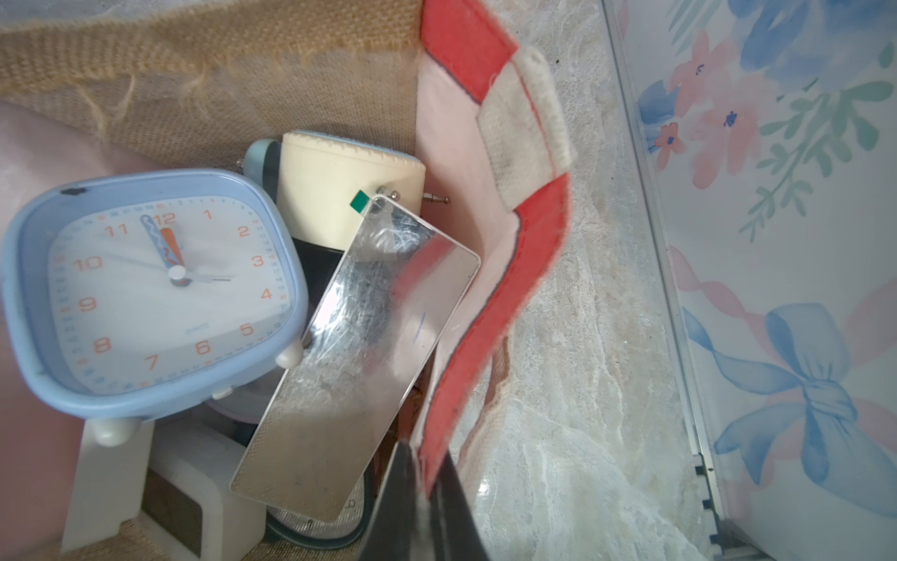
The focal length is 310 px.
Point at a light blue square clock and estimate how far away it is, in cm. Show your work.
Position in the image: (145, 291)
Opposite edges: (126, 175), (182, 409)
Span in pixels = √((182 - 126)² + (409 - 175)²) = 241 px
True span ≈ 9.1 cm
Distance = focal length × true span / span in pixels = 310 × 9.1 / 241 = 11.7 cm
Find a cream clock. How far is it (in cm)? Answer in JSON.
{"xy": [340, 179], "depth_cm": 16.2}
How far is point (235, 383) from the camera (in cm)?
13.2
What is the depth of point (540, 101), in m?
0.089
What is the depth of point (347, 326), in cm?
16.8
